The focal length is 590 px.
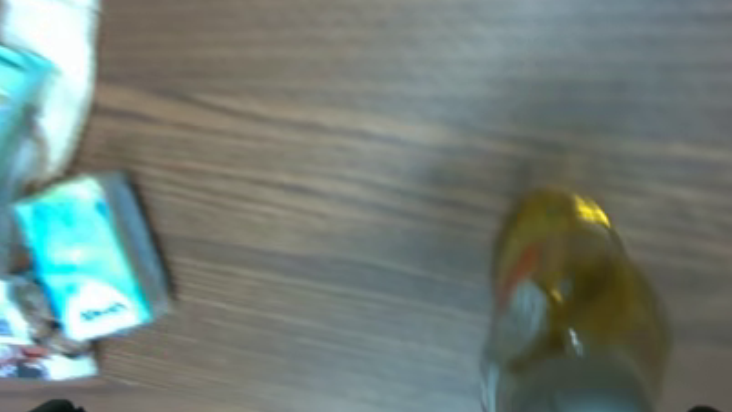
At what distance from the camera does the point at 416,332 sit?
0.284 m

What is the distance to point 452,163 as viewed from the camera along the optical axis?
0.265m

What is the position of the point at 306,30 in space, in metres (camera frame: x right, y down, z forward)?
(-0.026, -0.080, 0.271)

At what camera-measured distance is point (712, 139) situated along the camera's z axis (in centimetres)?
23.6

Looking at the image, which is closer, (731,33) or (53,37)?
(731,33)

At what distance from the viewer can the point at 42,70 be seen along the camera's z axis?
29.3cm

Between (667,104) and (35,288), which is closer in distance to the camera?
(667,104)

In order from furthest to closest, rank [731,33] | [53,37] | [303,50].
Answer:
[53,37]
[303,50]
[731,33]

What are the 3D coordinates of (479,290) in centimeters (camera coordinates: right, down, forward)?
(5.3, 3.9, 27.2)

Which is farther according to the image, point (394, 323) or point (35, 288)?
point (35, 288)

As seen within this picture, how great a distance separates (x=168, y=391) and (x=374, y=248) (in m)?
0.145

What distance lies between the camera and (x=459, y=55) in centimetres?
25.6

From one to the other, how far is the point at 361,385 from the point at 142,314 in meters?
0.113

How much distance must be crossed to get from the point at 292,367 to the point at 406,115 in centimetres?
14.0

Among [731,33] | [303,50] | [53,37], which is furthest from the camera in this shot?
[53,37]

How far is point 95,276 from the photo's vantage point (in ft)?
0.956

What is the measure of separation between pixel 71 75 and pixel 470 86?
0.196 m

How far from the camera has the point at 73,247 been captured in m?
0.291

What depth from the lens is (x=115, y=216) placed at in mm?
289

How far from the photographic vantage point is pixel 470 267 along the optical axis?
271 mm

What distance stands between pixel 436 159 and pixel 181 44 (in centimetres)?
13.4

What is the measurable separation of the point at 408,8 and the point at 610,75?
91 mm

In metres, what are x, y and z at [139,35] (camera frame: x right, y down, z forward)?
(-0.109, -0.082, 0.292)
